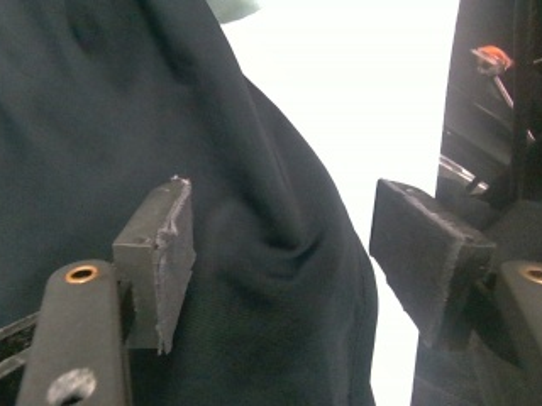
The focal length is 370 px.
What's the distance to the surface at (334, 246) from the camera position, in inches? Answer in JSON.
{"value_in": 5.1}
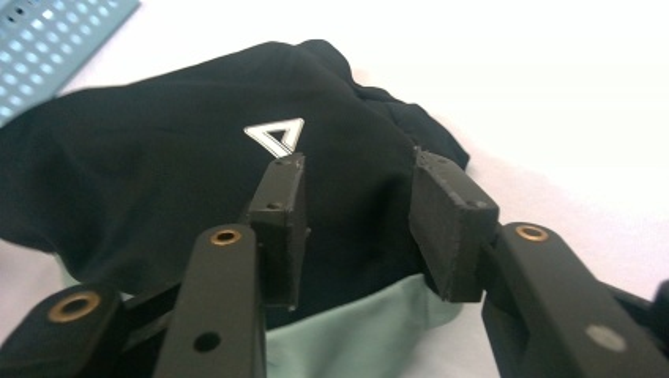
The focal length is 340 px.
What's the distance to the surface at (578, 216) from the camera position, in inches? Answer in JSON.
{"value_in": 6.3}
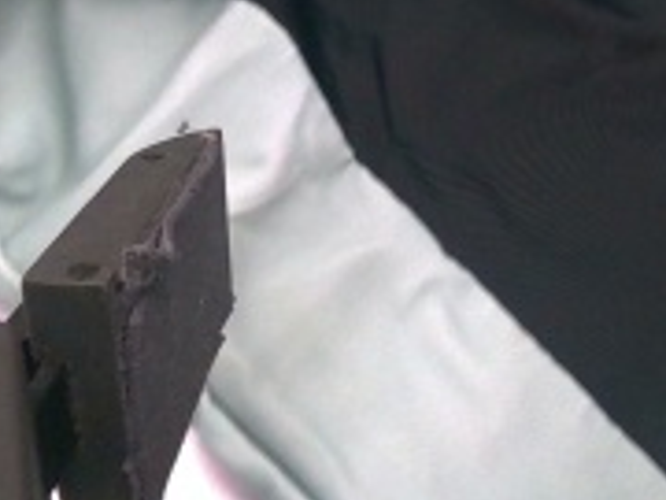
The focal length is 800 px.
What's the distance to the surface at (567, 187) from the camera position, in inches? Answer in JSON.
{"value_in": 7.9}
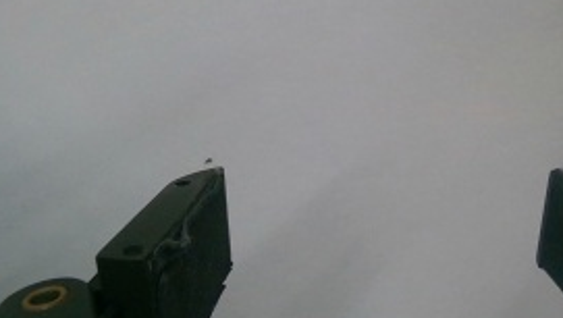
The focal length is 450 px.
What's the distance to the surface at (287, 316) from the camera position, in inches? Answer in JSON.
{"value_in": 6.2}
